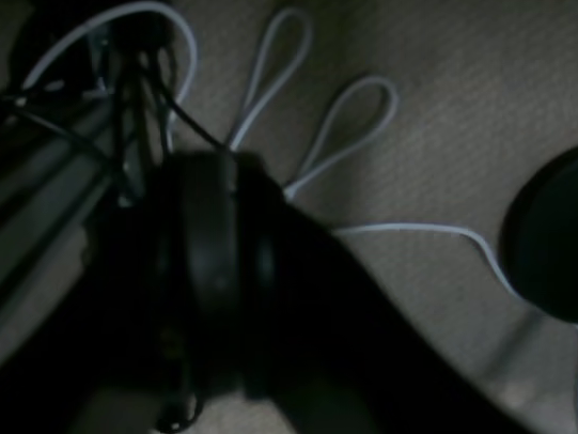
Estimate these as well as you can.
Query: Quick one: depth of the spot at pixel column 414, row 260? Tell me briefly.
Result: The spot at pixel column 414, row 260 sits about 666 mm away.
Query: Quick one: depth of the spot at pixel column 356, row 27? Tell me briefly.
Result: The spot at pixel column 356, row 27 sits about 587 mm away.
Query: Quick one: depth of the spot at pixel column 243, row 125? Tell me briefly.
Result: The spot at pixel column 243, row 125 sits about 603 mm away.
